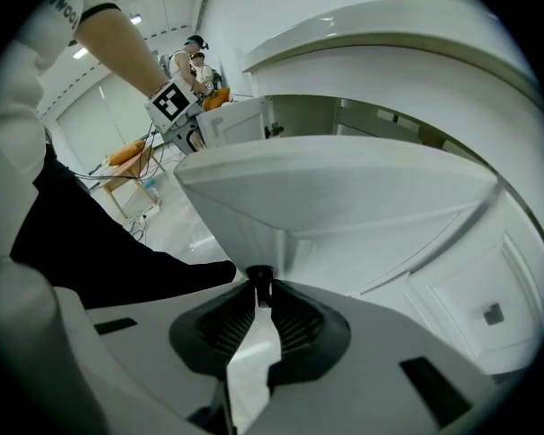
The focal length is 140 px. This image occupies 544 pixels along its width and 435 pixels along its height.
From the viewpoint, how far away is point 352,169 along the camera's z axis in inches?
2.40

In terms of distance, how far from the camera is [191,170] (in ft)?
0.19

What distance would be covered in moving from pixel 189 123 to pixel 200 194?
0.939 feet

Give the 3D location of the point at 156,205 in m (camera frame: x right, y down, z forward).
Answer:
(-1.136, -0.110, 1.074)

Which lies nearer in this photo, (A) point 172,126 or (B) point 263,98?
(A) point 172,126

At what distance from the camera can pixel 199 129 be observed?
244 millimetres

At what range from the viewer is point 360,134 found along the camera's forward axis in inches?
21.01

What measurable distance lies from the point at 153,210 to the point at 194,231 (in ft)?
2.14

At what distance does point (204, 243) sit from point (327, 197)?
0.89 m

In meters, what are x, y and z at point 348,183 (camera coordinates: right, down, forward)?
(0.039, -0.017, 0.064)

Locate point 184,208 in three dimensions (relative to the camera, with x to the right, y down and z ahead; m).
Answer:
(-0.767, -0.076, 1.053)

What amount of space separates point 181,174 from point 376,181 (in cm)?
10.4

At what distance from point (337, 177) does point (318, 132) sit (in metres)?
0.71

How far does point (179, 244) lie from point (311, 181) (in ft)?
3.31

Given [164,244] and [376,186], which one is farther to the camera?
[164,244]

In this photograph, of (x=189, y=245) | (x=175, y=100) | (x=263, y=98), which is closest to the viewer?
(x=175, y=100)

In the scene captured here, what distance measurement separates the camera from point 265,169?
5.9cm

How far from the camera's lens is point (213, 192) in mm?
61

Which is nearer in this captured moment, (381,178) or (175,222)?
(381,178)

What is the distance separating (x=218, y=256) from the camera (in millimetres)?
739

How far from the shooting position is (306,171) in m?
0.06

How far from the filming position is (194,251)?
76.8 cm

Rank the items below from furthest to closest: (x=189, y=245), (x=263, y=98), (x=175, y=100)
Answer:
(x=189, y=245) > (x=263, y=98) > (x=175, y=100)
